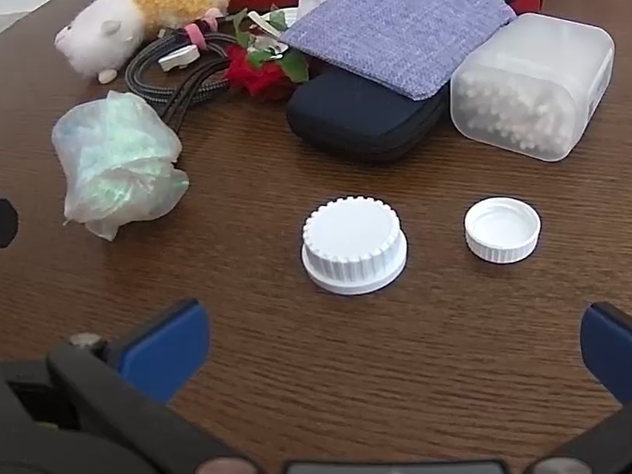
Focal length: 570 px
[request] Suppose the image is rotated so its left edge becomes the top edge. Would the small white bottle cap at (500, 227) be above or below the larger ridged white cap at (355, 248)?
[reply] Below
[request] If the larger ridged white cap at (355, 248) and the small white bottle cap at (500, 227) were packed in a box in reverse order from how the photo shows them, which side would the larger ridged white cap at (355, 248) be on, right or left?
[reply] Right
